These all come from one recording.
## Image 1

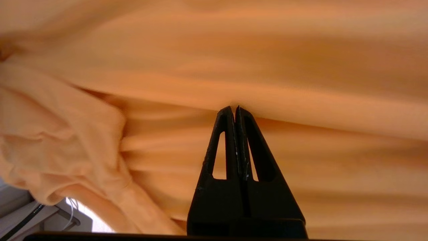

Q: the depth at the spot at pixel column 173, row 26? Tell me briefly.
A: It's 12.9 cm away.
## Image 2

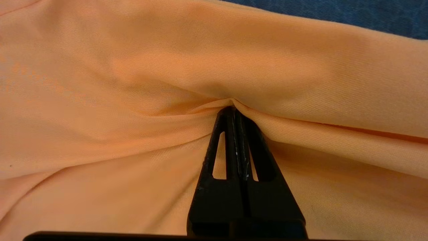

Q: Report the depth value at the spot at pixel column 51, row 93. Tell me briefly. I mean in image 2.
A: The camera is 14.5 cm from the spot at pixel column 51, row 93.
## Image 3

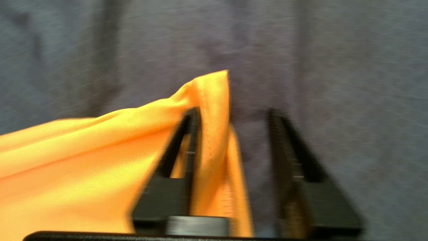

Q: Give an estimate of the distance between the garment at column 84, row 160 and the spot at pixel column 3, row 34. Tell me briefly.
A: Roughly 12.7 cm.
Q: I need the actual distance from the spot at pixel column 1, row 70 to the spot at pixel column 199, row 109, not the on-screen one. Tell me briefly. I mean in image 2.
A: About 15.0 cm.
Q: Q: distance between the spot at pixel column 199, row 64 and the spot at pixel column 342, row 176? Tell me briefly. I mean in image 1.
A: They're about 10.5 cm apart.
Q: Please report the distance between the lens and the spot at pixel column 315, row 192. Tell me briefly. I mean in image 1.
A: Estimated at 12.5 cm.
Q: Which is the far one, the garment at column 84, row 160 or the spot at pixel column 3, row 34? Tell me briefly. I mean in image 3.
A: the spot at pixel column 3, row 34
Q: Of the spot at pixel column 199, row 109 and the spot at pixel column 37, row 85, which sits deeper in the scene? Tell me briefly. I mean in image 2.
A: My answer is the spot at pixel column 37, row 85.
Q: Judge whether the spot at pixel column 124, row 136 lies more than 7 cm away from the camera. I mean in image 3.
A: yep
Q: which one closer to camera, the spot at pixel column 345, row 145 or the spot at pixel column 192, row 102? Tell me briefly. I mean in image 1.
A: The spot at pixel column 345, row 145 is nearer the lens.
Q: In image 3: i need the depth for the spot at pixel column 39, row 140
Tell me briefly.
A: I'd say 12.6 cm.
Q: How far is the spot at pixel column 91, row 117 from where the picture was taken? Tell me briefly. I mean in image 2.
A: Approximately 13.9 cm.
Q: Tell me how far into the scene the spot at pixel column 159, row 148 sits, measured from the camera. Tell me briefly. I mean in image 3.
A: About 12.0 cm.
